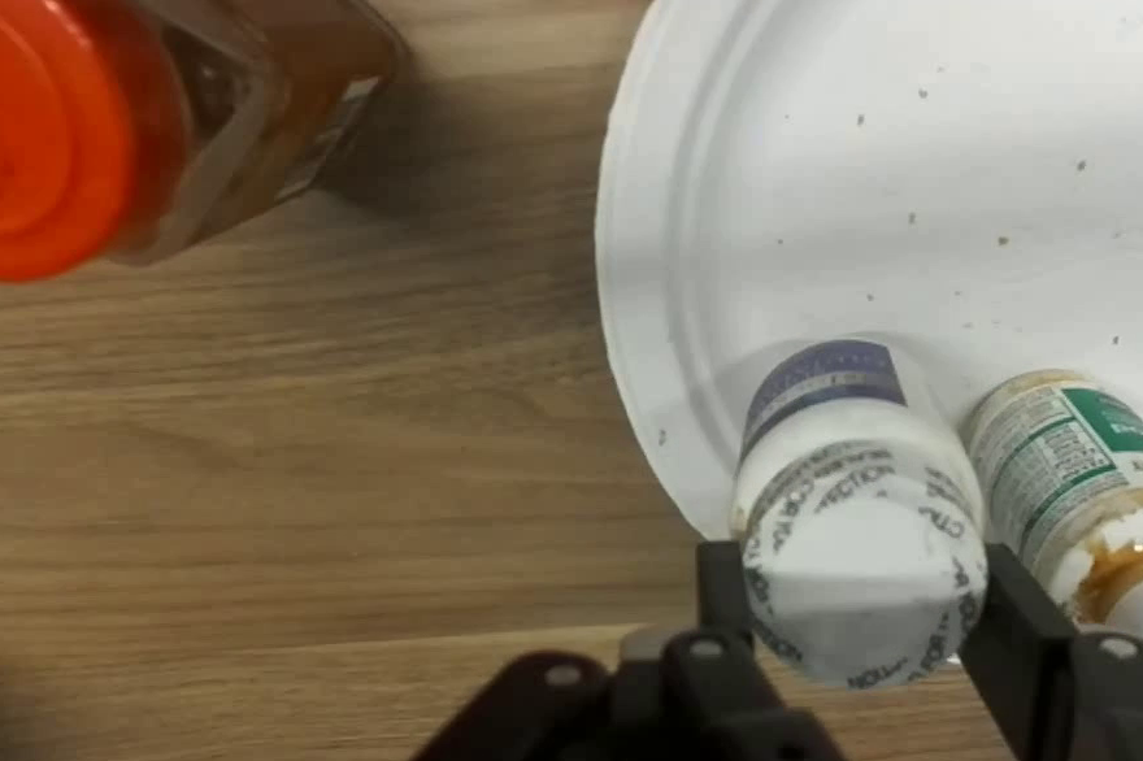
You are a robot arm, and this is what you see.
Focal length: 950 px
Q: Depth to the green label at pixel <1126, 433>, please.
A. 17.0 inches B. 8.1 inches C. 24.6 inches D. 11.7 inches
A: B
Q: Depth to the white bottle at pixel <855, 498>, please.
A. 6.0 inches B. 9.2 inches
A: A
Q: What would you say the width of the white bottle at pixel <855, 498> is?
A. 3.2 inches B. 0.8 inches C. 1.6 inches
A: C
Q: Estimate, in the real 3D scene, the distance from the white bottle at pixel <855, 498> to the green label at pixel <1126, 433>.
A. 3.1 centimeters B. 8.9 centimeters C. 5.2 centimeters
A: B
